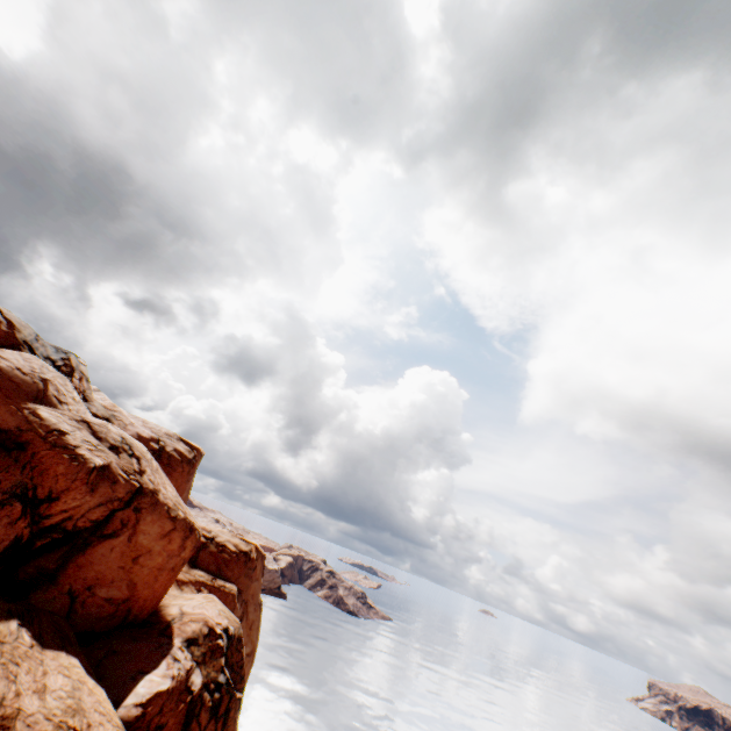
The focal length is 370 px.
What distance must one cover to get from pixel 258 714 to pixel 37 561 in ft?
146

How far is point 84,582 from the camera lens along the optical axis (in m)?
25.2

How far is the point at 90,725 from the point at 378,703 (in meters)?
69.0

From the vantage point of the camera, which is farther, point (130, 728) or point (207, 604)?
point (207, 604)

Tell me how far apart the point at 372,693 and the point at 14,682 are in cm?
7576

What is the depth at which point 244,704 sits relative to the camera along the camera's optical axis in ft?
168

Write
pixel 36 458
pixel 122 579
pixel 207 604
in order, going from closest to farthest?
pixel 36 458
pixel 122 579
pixel 207 604

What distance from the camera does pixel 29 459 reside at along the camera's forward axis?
74.6 feet

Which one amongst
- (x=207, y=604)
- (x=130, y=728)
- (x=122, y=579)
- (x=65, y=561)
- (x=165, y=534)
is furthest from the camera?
(x=207, y=604)

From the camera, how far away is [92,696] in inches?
719

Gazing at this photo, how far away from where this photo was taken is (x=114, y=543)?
1049 inches

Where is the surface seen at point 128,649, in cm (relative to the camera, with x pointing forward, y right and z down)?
(2508, -1609, 1927)

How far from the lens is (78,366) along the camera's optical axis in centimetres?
3196

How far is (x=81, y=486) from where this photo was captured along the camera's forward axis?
23886 millimetres

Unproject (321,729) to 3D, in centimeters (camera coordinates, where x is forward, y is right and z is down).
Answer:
(5223, -630, 5168)

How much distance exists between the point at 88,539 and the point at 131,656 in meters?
8.18

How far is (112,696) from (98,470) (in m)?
13.1

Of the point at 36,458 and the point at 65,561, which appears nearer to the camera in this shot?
the point at 36,458

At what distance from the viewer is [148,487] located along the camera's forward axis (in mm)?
29020

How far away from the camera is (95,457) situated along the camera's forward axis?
25.4 metres

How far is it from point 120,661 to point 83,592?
5.15 meters

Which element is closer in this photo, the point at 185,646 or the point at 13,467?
the point at 13,467

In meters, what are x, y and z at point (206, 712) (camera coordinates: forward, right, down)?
(24.90, -10.76, 23.50)
